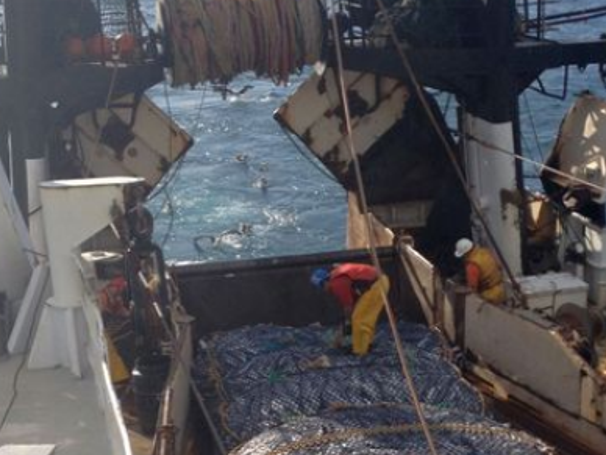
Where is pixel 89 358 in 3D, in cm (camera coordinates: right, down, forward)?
(-157, 97, 768)

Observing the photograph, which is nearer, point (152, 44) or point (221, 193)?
point (152, 44)

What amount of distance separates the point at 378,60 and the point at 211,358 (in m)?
4.58

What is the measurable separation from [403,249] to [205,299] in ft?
6.67

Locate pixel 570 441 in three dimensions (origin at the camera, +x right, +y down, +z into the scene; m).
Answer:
(2.15, 1.72, 8.16)

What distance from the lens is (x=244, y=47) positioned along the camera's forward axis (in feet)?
35.9

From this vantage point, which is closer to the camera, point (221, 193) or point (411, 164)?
point (411, 164)

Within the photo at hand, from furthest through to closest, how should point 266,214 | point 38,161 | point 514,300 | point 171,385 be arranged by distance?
point 266,214
point 38,161
point 514,300
point 171,385

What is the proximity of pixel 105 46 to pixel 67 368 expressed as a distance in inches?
194

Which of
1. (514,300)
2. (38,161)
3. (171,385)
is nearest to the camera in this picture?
(171,385)

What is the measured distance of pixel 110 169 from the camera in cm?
1273

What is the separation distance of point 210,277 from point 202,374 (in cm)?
179

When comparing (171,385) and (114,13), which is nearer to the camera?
(171,385)

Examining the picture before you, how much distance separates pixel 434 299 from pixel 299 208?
1472 centimetres

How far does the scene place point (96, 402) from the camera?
733 centimetres

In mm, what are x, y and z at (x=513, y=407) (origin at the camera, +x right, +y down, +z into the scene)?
(1778, 1521, 8653)

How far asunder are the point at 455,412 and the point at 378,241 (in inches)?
164

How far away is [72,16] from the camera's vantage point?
1172 centimetres

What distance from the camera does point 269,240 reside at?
22413mm

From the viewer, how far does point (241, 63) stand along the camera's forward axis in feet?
36.2

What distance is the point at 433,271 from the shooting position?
9538 mm

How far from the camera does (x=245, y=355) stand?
869 cm

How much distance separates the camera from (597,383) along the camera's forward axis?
25.9 feet
